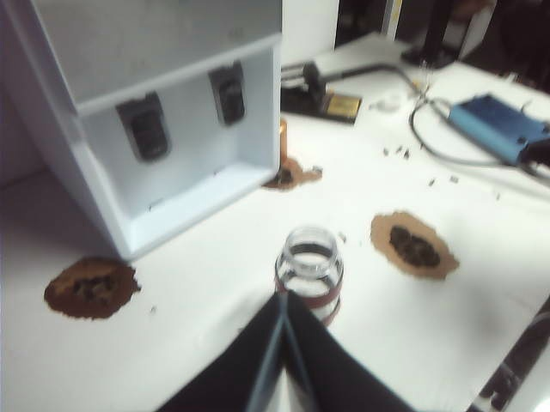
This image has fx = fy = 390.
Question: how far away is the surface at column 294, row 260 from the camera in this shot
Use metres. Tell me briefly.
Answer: The depth is 0.323 metres.

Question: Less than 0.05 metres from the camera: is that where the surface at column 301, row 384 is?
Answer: no

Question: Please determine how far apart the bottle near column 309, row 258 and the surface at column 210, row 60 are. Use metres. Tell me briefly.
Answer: Looks like 0.209 metres.

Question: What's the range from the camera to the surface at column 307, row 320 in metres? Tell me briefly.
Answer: 0.088 metres from the camera.

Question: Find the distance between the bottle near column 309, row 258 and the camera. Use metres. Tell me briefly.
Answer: That's 0.347 metres.

